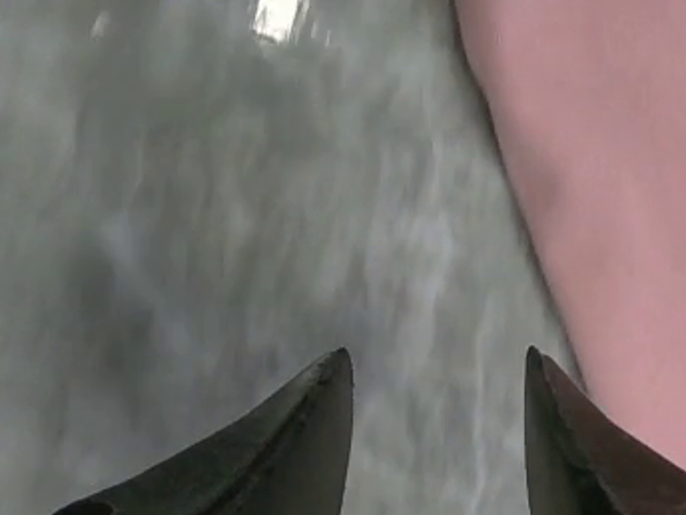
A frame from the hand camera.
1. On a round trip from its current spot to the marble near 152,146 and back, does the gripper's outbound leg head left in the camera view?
yes
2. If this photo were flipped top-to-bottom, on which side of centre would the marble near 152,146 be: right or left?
left
